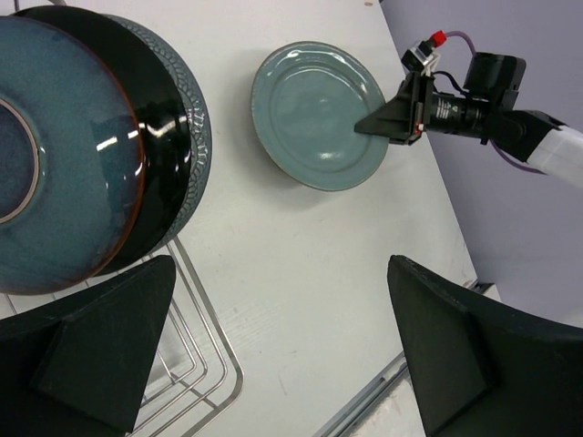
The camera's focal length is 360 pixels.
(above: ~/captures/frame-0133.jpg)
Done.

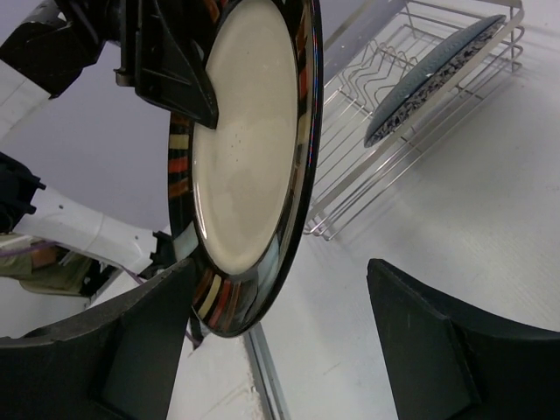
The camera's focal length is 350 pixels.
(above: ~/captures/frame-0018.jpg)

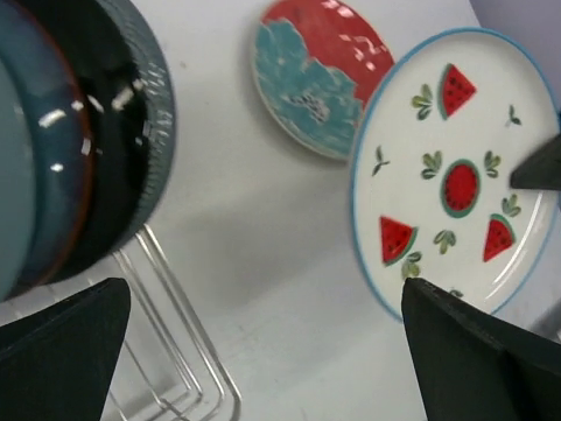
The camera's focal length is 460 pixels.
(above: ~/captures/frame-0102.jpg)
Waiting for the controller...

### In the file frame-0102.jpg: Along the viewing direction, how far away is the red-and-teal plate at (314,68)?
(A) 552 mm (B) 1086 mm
(A) 552 mm

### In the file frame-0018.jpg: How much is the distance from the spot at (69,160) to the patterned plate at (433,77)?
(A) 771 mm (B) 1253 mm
(A) 771 mm

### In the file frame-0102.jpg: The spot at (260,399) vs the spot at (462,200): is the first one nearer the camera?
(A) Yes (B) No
(B) No

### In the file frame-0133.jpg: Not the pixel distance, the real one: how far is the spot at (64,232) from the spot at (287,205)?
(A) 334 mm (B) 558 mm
(A) 334 mm

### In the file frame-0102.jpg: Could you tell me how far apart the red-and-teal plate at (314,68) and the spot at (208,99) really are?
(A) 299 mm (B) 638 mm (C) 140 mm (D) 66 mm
(C) 140 mm

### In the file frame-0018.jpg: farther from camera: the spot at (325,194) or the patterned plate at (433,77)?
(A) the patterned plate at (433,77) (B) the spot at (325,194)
(B) the spot at (325,194)

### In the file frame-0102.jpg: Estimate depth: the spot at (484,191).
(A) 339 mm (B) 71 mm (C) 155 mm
(A) 339 mm

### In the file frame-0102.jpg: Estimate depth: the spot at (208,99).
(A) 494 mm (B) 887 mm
(A) 494 mm

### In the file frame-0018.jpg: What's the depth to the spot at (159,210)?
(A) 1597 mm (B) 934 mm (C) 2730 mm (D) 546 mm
(B) 934 mm

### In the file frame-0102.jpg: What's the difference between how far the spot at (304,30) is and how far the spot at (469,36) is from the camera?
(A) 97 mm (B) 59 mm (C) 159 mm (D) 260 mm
(D) 260 mm

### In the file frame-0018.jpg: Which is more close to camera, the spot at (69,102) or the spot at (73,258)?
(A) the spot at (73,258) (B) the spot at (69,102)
(B) the spot at (69,102)

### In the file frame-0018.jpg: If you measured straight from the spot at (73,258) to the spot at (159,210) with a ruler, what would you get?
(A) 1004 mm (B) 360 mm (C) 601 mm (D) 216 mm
(A) 1004 mm

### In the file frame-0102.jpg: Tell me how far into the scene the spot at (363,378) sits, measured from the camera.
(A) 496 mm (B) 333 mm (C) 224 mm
(A) 496 mm

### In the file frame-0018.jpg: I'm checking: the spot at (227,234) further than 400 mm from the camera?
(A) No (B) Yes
(A) No

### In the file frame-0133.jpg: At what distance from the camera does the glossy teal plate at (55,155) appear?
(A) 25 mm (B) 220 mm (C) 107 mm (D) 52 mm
(B) 220 mm

